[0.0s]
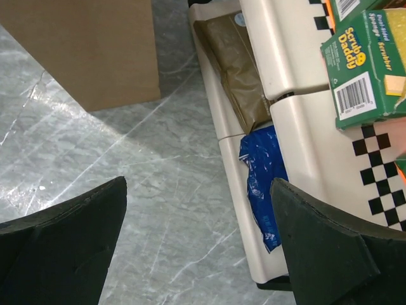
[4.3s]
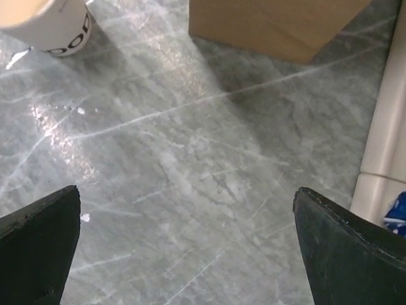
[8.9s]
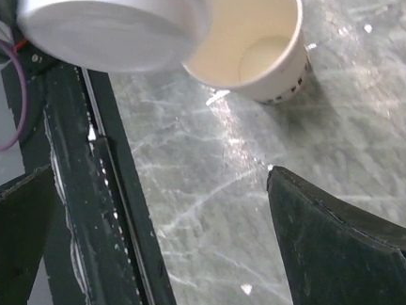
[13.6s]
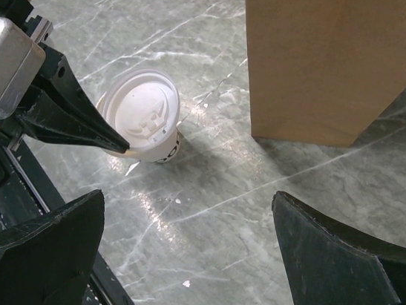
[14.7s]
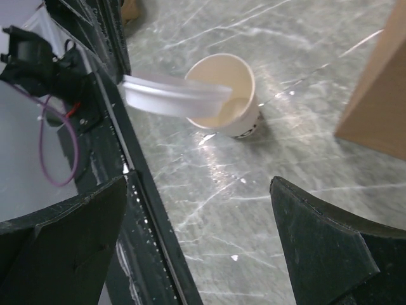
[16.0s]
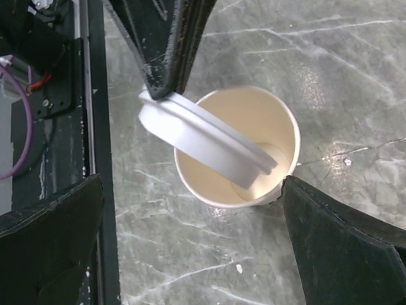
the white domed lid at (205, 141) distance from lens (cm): 14.3
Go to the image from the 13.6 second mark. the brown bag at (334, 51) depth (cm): 19.1
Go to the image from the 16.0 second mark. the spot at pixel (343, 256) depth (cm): 8.6
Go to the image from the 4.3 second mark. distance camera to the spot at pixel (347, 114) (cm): 37.0
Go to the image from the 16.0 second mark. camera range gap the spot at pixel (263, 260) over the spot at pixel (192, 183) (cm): 6.7
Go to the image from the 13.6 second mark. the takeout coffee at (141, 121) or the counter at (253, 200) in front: takeout coffee
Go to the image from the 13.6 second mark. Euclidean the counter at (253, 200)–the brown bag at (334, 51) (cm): 22.5
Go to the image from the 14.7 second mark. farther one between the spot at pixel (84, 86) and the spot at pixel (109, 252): spot at pixel (84, 86)
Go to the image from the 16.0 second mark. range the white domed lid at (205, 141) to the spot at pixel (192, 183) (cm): 8.7
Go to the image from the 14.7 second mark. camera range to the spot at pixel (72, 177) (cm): 47.8
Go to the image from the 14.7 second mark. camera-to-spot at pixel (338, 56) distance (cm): 33.7
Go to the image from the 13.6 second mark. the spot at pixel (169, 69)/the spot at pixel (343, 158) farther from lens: spot at pixel (169, 69)
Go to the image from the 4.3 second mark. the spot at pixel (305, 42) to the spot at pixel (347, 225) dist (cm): 24.8
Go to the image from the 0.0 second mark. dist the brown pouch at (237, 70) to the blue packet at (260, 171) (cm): 15.7
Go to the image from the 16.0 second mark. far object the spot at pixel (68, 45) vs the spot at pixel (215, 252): spot at pixel (68, 45)
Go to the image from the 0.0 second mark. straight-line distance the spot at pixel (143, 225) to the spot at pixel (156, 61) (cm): 24.6
